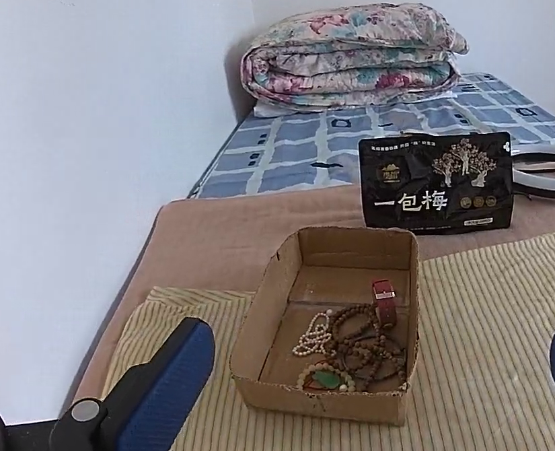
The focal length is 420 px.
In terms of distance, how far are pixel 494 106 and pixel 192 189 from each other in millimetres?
966

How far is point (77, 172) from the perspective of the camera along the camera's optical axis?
1.823 feet

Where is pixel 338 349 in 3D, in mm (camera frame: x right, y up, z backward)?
(64, -138, -445)

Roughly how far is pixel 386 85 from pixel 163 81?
75.7 cm

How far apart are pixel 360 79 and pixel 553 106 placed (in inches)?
44.52

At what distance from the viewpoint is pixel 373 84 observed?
127.0cm

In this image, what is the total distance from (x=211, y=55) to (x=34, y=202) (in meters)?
0.840

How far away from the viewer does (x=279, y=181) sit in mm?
894

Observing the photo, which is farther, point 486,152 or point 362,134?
point 362,134

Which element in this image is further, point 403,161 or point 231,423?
point 403,161

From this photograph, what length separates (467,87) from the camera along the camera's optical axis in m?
1.401

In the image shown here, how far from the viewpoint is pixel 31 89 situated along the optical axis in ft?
1.460

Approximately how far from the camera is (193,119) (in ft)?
3.303

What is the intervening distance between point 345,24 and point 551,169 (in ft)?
2.605

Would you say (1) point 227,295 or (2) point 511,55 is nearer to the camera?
(1) point 227,295

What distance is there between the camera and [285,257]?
546 mm

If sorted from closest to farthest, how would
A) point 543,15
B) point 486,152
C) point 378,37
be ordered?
point 486,152
point 378,37
point 543,15

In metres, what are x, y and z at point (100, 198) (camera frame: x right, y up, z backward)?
(-0.282, 0.038, -0.612)

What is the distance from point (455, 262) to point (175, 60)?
0.751 m

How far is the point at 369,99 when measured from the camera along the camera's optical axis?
4.292ft

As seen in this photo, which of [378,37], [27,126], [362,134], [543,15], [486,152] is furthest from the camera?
[543,15]

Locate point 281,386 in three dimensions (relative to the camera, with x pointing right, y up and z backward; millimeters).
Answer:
(-2, -142, -351)

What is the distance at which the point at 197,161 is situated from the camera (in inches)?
40.60
